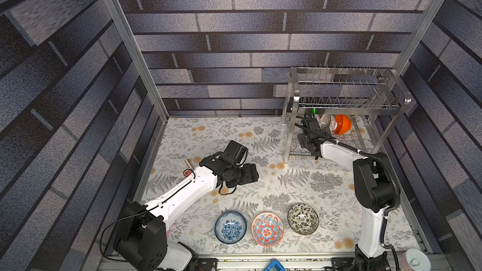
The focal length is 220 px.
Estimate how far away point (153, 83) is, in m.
1.09
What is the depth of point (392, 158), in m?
1.08
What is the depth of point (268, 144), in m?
1.12
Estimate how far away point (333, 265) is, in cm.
76.1
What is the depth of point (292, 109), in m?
0.78
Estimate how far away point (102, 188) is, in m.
0.77
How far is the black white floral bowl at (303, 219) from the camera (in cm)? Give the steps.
Edge pixels: (292, 230), (314, 208)
Actual size ~ 12.2 cm
Size in pixels = sqrt((314 - 292)**2 + (230 - 208)**2) = 31 px
Distance from the camera = focal length * actual size / size in pixels = 220 * 12.2 / 31 = 86.6 cm
